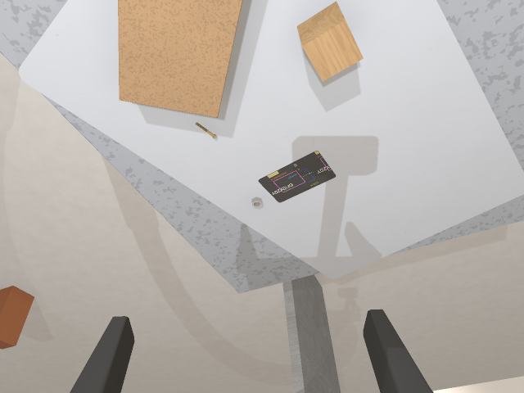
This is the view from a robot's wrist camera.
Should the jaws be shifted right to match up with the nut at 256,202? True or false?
True

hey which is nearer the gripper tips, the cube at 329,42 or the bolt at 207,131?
The cube

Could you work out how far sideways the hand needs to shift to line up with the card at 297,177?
6.3 cm to the right

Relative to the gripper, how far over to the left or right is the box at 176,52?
5.8 cm to the left

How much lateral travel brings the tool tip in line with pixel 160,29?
6.7 cm to the left

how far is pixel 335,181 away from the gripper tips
Approximately 36.7 cm

